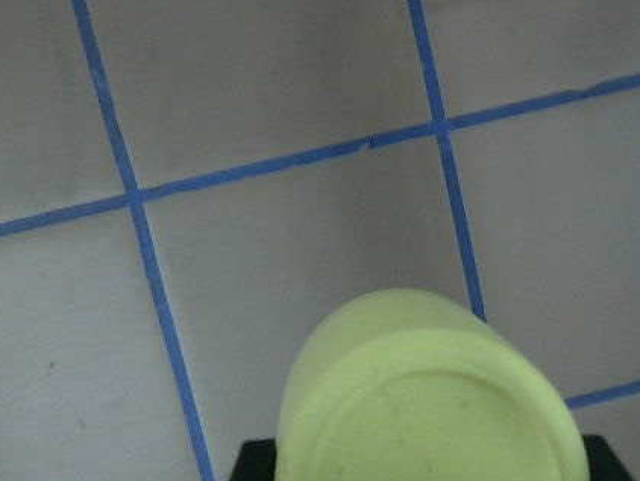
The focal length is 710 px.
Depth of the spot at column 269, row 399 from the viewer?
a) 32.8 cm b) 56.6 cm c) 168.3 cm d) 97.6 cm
b
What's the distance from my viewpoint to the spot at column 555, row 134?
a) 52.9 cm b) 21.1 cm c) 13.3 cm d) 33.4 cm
a
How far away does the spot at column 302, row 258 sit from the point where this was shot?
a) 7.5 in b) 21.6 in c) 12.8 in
b
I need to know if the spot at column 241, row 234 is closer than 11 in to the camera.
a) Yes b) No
b
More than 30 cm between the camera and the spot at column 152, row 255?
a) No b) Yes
b
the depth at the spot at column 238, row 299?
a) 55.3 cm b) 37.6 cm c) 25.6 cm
a
